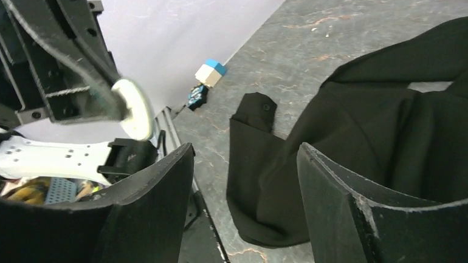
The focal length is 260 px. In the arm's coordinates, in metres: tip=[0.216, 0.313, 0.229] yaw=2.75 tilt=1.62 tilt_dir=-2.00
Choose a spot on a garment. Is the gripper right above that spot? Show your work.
Garment: pixel (420, 141)
Spot straight below the gripper: (364, 244)
Error right in the image ~ 0.088 m
Error up in the image ~ 0.045 m
Image right, in the arm's axes = (cos(yaw), sin(yaw)) = (cos(2.75), sin(2.75)) = (-0.924, 0.382)
Image up, in the arm's axes = (-sin(yaw), cos(yaw)) = (-0.382, -0.924)
Move = error right * image right + error up * image up = 0.088 * (-0.924, 0.382) + 0.045 * (-0.382, -0.924) = (-0.099, -0.008) m
Goal = tip + move = (0.216, 0.313) + (-0.099, -0.008) = (0.117, 0.305) m
Distance to move = sqrt((-0.099)**2 + (-0.008)**2) = 0.099 m
Lined up (within 0.02 m)? 0.099 >= 0.02, so no
